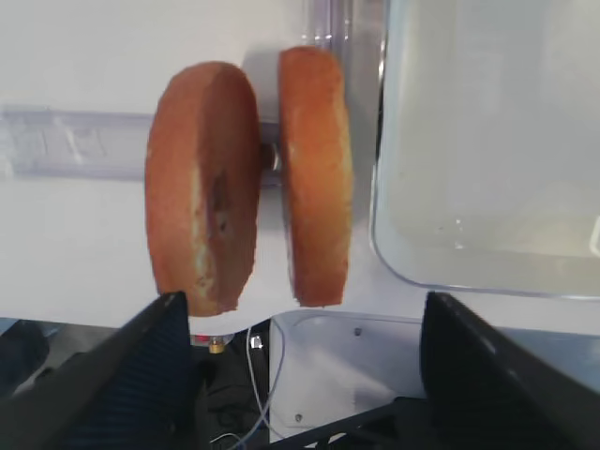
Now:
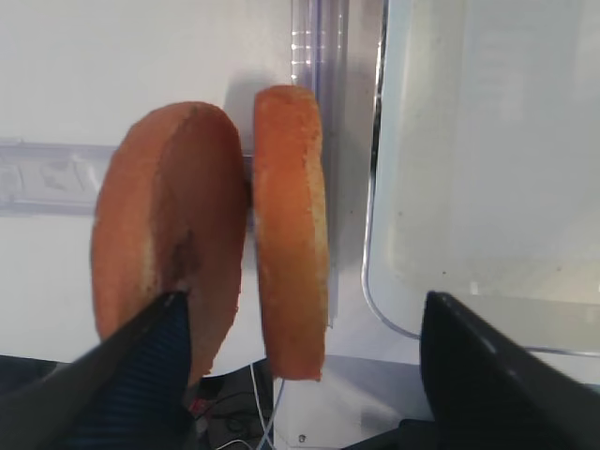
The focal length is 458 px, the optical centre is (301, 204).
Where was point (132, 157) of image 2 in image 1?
[178, 99]
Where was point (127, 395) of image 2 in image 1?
on the gripper
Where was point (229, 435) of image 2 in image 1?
[220, 429]
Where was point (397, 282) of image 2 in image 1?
[397, 238]
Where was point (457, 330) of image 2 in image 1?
on the gripper
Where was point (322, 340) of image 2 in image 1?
[346, 261]
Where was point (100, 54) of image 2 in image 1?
[125, 26]
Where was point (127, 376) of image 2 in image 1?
on the gripper
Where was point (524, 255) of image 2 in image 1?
[512, 210]
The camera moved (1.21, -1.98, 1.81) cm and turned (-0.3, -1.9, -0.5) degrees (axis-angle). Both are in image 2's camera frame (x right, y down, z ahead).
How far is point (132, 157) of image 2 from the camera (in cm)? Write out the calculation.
Match in image 1: (178, 99)
Lens distortion: small
Corrected for the turn = (178, 99) rotated by (0.3, 1.9, 0.5) degrees = (195, 96)
Shift in x = 195 - 132 = 63 px
Pixels from centre = 195 - 301 = -106 px
Depth = (focal length × move right - pixels from centre × move ahead) / shift = (458 × 1.21 - (-106) × 1.81) / 63 = (554.18 - (-191.86)) / 63 = 746.04 / 63 = 11.8 cm
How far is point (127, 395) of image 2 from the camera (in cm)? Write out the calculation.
Match in image 1: it moves with the camera, so can't triangulate
Estimated depth ≈ 8.2 cm
